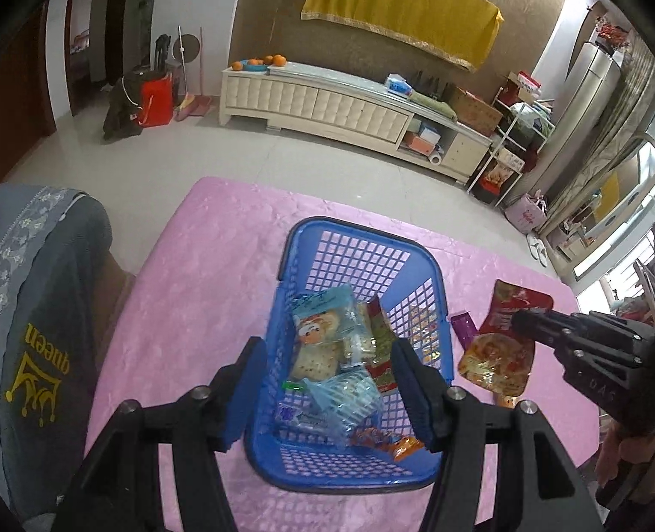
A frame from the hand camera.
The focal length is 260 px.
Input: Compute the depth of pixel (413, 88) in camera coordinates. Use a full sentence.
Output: Along the camera's viewing axis, pixel (413, 88) is 141.3cm out.
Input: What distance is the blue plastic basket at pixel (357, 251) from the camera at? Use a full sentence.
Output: Along the camera's viewing axis, the blue plastic basket at pixel (357, 251) is 31.7cm out.
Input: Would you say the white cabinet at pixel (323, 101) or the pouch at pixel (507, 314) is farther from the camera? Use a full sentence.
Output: Comparing the pouch at pixel (507, 314) and the white cabinet at pixel (323, 101), the more distant object is the white cabinet.
